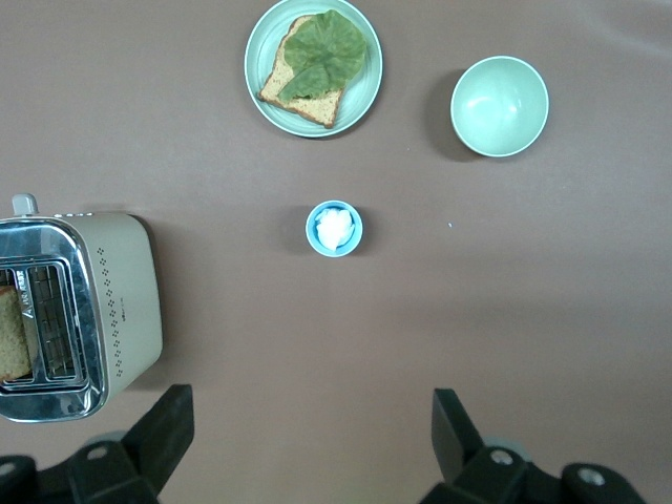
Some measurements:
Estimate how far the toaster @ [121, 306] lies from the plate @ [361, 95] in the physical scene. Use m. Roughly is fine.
Approximately 0.45 m
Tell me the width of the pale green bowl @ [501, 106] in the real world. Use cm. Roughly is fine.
Approximately 14 cm
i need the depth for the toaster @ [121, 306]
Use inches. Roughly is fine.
Approximately 21 in
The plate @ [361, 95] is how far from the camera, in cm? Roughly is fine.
Approximately 60 cm
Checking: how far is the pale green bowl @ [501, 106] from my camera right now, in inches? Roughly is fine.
Approximately 24 in
